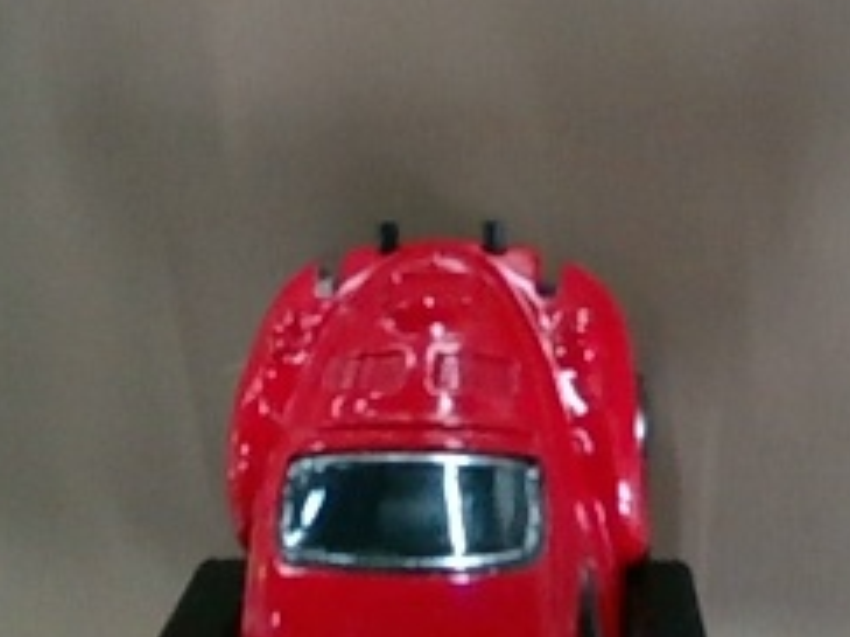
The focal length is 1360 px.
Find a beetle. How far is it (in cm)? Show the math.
Position in the image: (438, 428)
Edge pixels: (247, 586), (625, 581)
Size in pixels = √((625 - 247)² + (586 - 581)²) = 378 px
Actual size ≈ 3.8 cm
Depth = focal length · actual size / size in pixels = 1360 · 3.8 / 378 = 13.7 cm
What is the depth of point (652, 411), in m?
0.165
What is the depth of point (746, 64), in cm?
15.5
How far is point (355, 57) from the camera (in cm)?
16.3
